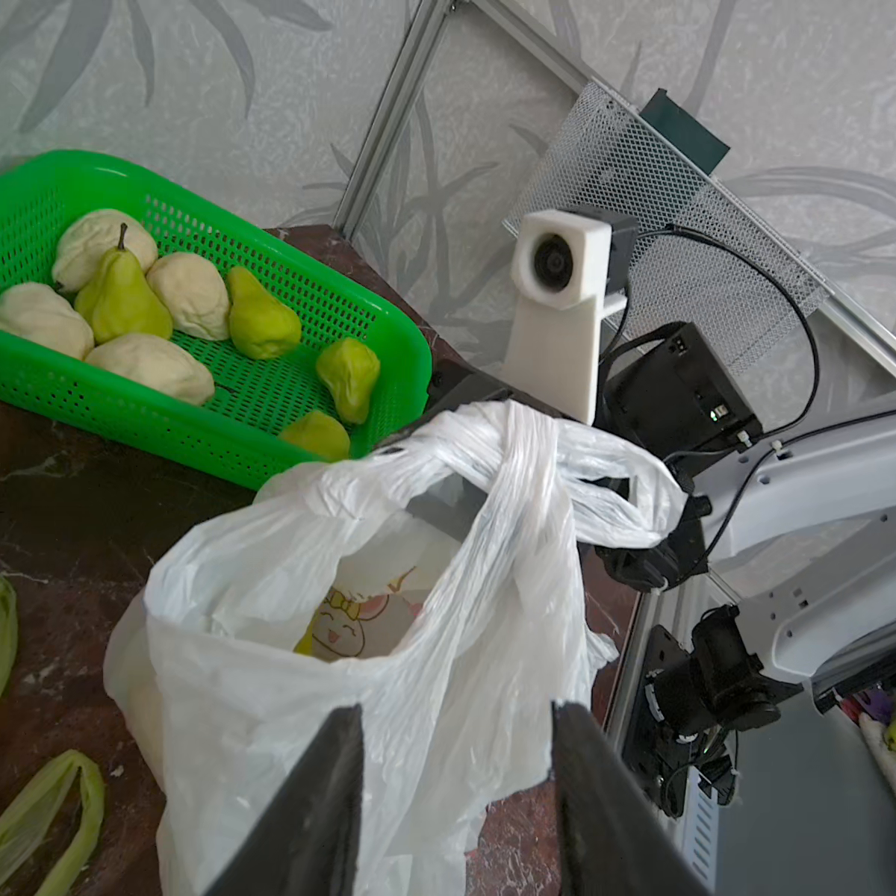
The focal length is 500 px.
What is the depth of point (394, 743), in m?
0.160
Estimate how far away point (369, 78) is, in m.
0.722
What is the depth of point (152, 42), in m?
0.480
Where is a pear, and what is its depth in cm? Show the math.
Position in the image: (264, 325)
Edge pixels: (233, 342), (273, 296)
Size in pixels = sqrt((273 - 233)^2 + (342 - 296)^2) = 61 px
Real size: about 6.0 cm
Distance = focal length * real size / size in pixels = 500 * 6.0 / 61 = 49.2 cm
